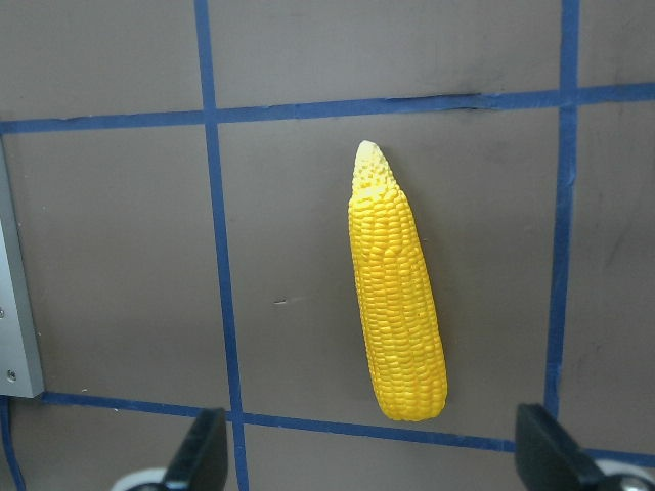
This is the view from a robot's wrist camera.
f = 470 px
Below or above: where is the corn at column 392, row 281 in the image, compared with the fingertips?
above
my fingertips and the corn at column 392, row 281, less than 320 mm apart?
yes
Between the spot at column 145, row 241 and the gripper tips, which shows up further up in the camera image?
the spot at column 145, row 241
